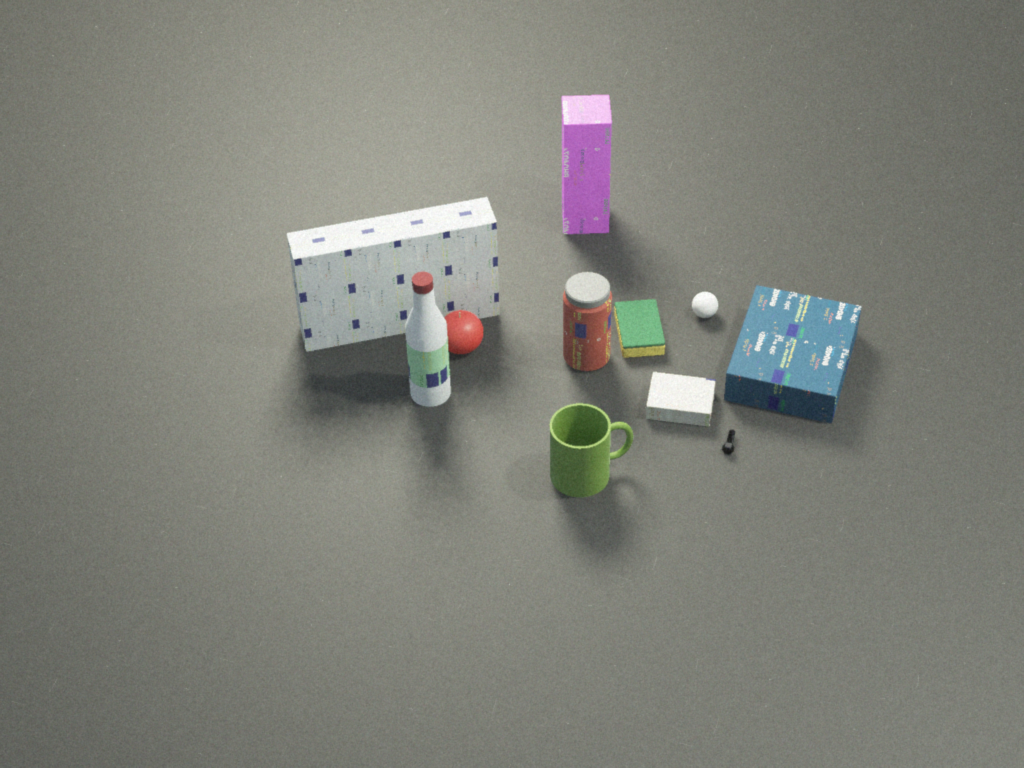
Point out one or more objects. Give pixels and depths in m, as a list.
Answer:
- ball (705, 305): 2.833 m
- box (680, 399): 2.701 m

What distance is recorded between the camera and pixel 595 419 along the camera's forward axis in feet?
8.545

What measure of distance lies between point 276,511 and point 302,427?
164 mm

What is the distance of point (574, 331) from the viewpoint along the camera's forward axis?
2.727 meters

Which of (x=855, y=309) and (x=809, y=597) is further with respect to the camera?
(x=855, y=309)

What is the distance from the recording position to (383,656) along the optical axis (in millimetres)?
2425

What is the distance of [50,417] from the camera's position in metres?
2.740

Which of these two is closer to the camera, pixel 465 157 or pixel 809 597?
pixel 809 597

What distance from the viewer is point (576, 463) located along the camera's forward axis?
256.0 cm

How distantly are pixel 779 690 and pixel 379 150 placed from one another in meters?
1.263

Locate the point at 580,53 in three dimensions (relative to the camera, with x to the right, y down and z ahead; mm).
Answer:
(125, -603, 3353)

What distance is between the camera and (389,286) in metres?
2.775

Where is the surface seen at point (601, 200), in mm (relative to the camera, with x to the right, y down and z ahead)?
(144, -295, 2956)

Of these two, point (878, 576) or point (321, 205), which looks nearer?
point (878, 576)

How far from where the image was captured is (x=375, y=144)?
3.180 m

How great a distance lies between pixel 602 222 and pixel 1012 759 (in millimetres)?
1116

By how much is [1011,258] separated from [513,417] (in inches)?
34.09

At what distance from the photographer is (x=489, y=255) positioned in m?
2.782
